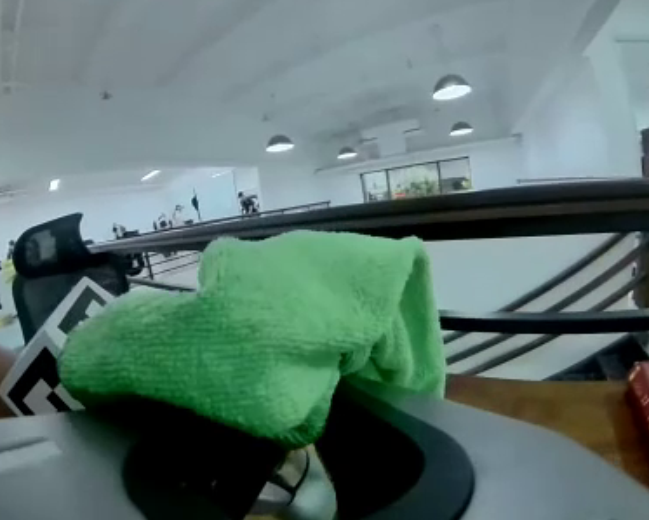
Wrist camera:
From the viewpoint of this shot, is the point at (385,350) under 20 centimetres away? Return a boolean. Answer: true
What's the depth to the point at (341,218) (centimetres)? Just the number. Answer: 50.2
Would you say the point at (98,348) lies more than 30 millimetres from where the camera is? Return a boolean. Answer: true
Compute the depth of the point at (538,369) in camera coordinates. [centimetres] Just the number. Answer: 147.6
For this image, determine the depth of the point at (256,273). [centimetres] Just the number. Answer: 7.9
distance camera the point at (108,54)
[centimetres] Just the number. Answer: 220.2
